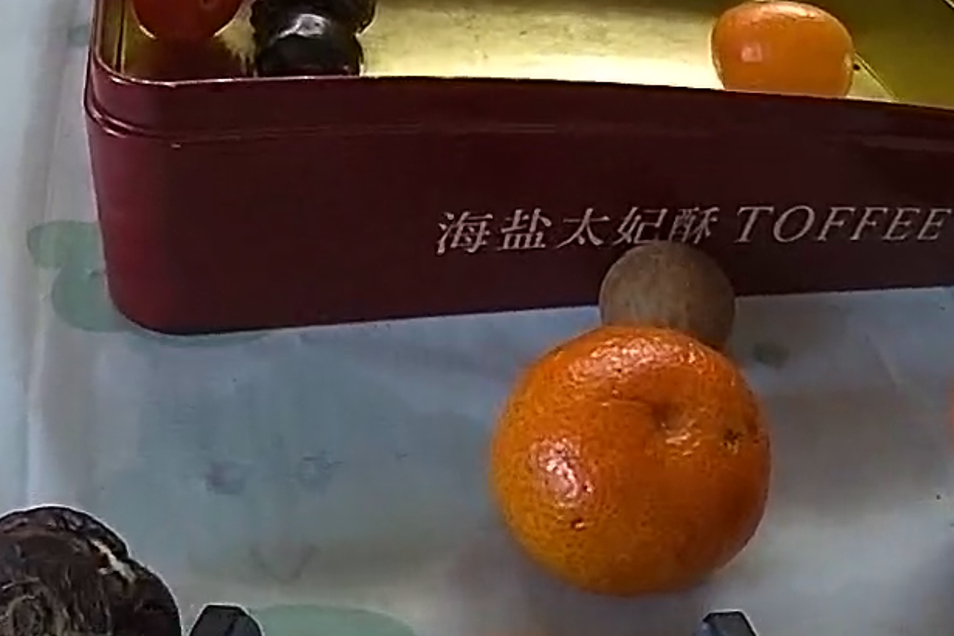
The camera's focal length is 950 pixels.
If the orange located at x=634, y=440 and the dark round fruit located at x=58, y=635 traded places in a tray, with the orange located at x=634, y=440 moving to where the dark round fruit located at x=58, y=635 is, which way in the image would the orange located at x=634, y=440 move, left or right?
Left.

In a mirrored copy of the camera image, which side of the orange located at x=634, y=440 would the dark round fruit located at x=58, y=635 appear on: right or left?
Right.

